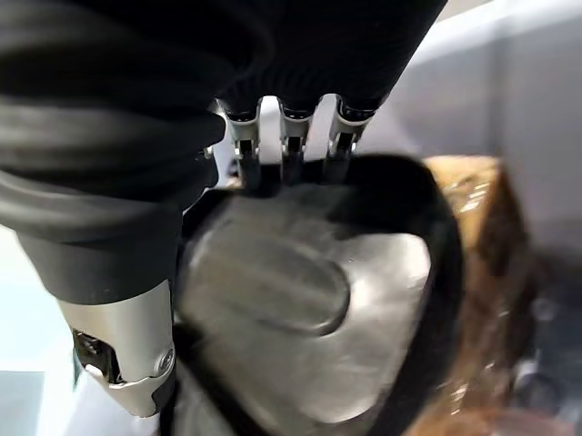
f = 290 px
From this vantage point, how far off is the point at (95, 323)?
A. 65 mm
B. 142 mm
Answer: A.
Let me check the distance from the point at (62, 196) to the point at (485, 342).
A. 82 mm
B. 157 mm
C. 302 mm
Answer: B.
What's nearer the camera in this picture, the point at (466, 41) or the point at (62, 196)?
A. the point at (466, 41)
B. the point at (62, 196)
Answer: B.
